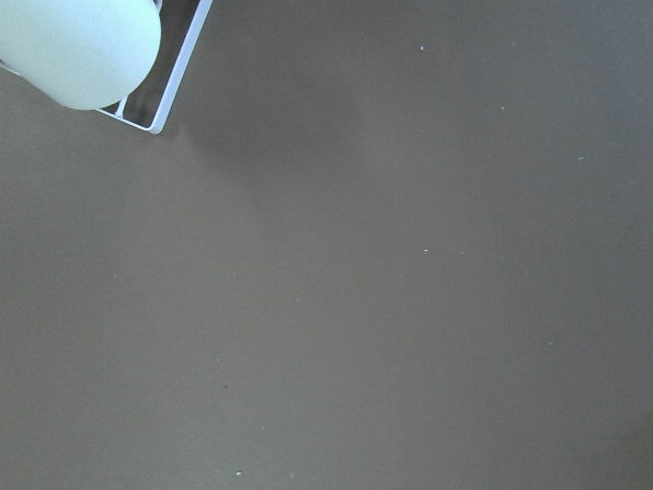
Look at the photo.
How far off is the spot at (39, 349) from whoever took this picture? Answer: about 373 mm
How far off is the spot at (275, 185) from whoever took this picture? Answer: about 355 mm
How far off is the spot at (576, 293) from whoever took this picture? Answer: about 340 mm
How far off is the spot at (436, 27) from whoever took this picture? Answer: about 343 mm
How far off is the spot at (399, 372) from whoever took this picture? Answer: about 351 mm
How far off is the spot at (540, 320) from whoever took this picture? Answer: about 342 mm
